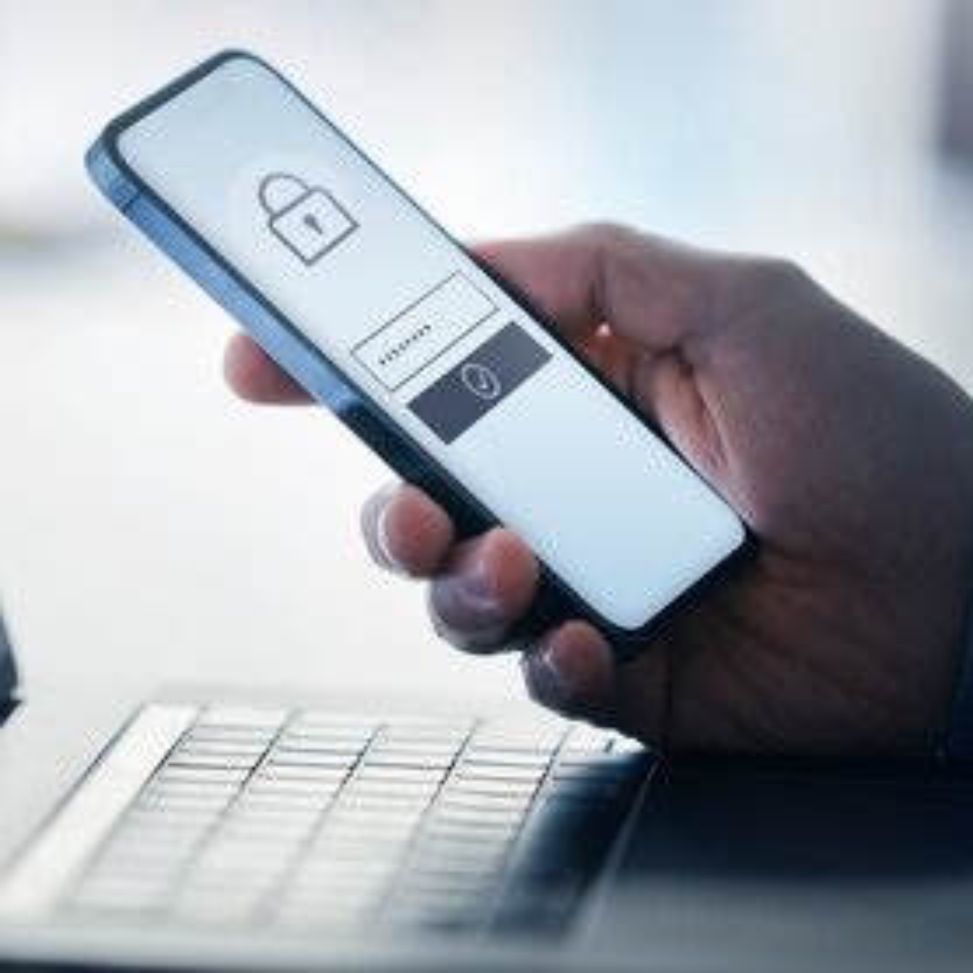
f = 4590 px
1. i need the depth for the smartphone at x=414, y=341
91.3 cm.
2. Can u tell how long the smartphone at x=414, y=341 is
14.5 cm.
